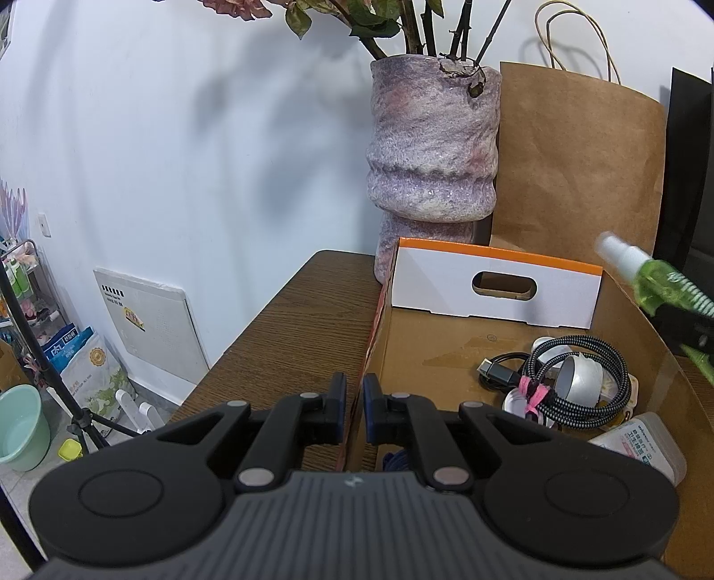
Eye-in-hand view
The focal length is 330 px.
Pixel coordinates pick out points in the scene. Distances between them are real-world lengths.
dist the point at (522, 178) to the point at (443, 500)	345mm.
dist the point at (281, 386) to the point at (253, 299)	380mm.
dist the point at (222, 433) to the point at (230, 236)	531mm.
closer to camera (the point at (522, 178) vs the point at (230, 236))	The point at (522, 178).
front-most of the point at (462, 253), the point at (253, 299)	The point at (462, 253).
